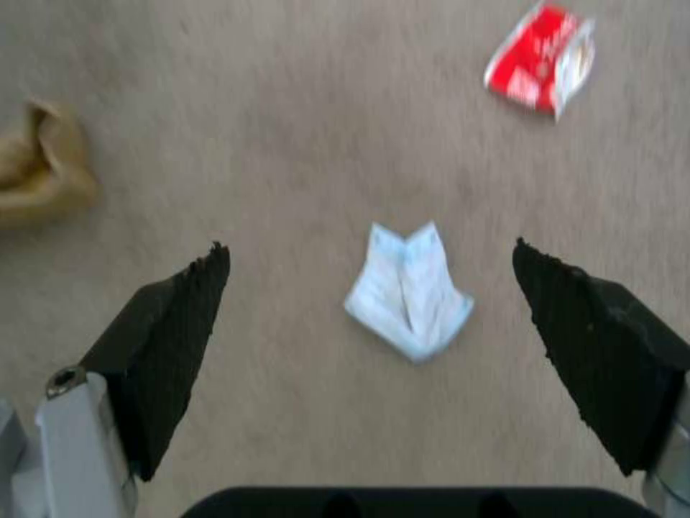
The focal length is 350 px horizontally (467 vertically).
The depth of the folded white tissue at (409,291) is 39.0 centimetres.
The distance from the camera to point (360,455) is 35.4 centimetres.
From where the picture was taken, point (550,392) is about 39.8 centimetres away.
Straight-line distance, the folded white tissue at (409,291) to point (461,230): 9.9 centimetres.
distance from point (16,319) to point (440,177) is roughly 47.2 centimetres
